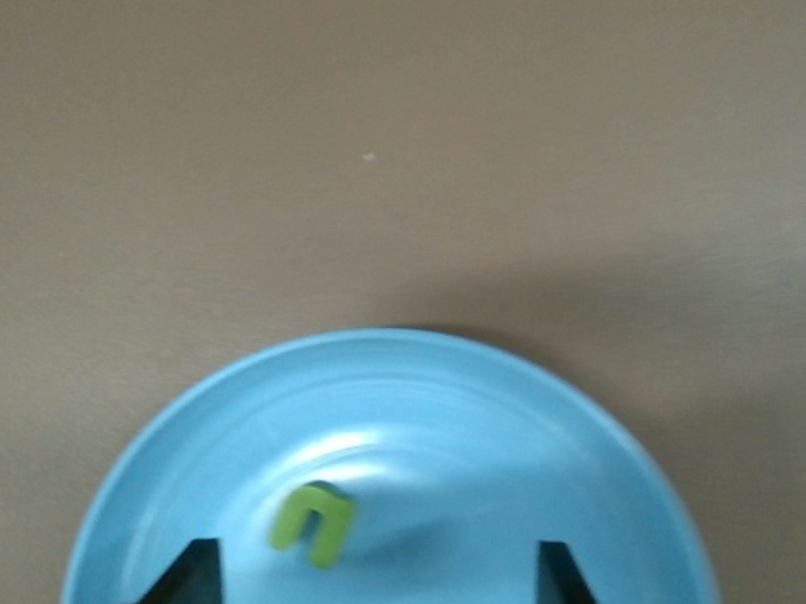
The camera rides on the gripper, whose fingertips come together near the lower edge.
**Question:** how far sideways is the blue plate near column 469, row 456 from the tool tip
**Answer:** 2.8 cm to the right

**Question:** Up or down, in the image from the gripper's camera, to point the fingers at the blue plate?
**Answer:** Up

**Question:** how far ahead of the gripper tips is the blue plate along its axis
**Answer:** About 3.3 cm

